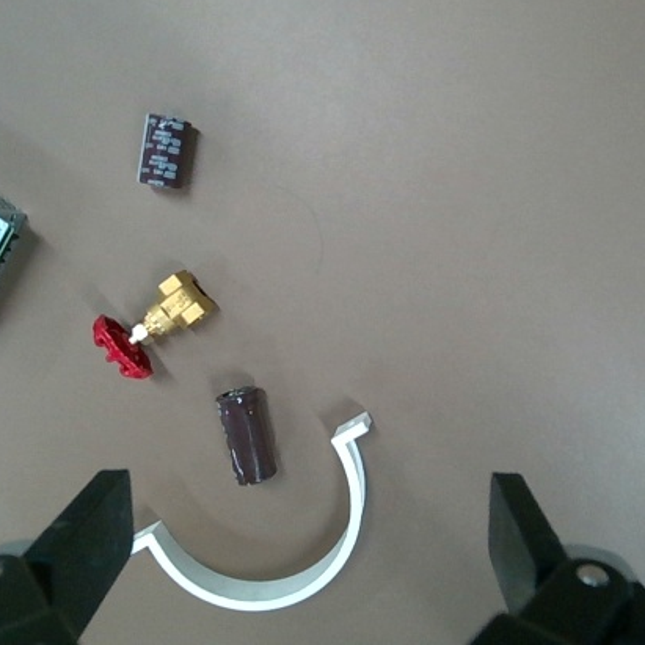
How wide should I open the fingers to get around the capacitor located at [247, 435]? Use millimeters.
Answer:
30 millimeters
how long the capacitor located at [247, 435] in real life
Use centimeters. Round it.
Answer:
7 centimeters
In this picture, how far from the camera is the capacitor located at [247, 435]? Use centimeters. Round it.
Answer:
41 centimeters
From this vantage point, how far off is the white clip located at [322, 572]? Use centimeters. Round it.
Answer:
42 centimeters
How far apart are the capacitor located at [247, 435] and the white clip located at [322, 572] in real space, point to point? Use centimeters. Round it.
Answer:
11 centimeters
